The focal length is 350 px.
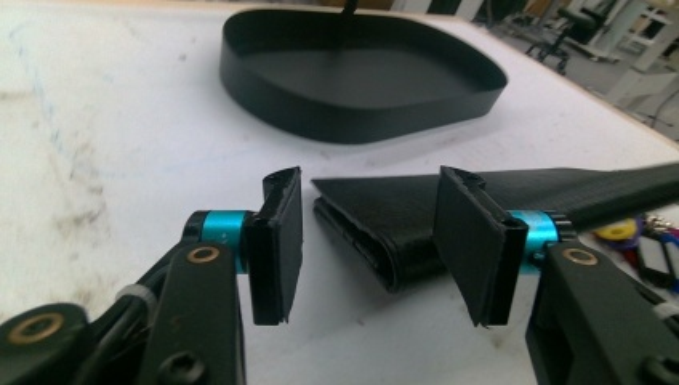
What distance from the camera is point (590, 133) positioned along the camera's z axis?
393mm

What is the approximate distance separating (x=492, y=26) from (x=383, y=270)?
13.694ft

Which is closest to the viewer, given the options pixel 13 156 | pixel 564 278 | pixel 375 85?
pixel 564 278

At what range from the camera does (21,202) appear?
0.473ft

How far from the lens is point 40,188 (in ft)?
0.497

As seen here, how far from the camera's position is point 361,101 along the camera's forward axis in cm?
29.1

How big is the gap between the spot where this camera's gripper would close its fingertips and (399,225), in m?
0.026

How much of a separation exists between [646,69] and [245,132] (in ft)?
9.161

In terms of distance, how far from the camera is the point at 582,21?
2885 mm

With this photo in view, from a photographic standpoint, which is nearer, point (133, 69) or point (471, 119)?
point (133, 69)

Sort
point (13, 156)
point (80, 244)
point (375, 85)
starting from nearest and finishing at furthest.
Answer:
1. point (80, 244)
2. point (13, 156)
3. point (375, 85)

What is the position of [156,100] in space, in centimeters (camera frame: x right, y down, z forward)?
(-11.5, -5.8, 21.7)

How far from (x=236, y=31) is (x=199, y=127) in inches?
4.34

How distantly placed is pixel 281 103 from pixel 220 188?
0.225 ft

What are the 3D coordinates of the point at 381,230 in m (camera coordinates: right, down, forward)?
(0.016, 0.014, 0.130)

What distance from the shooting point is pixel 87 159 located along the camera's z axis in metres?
0.170

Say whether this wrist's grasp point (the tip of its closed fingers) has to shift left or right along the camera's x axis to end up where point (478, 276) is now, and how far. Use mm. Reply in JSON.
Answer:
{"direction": "right", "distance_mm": 23}

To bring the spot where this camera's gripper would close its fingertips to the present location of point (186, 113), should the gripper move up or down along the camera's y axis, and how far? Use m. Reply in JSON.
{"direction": "up", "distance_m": 0.057}

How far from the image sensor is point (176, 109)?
0.215 m

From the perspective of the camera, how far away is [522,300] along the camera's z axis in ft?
0.602

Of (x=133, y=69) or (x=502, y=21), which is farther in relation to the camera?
(x=502, y=21)

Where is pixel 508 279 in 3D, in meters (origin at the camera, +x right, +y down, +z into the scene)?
(0.036, 0.019, 0.074)

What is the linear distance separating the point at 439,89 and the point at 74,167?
31.5 cm

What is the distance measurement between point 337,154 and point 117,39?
0.187 meters

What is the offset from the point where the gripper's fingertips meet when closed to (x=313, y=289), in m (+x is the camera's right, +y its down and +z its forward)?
(-0.021, 0.036, 0.040)

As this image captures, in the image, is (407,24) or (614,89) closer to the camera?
(407,24)

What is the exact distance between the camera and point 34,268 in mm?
127
